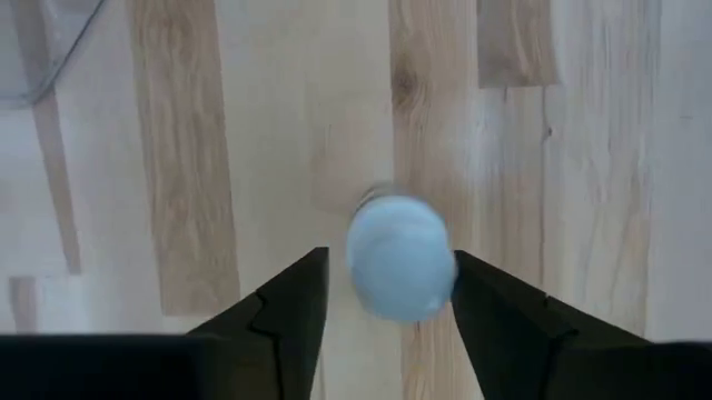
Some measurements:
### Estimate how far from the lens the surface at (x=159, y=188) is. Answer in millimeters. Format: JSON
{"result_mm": 196}

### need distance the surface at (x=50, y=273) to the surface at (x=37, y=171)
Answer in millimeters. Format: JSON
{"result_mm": 58}

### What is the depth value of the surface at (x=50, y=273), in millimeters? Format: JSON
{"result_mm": 204}

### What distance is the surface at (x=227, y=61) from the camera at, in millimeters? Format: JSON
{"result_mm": 186}

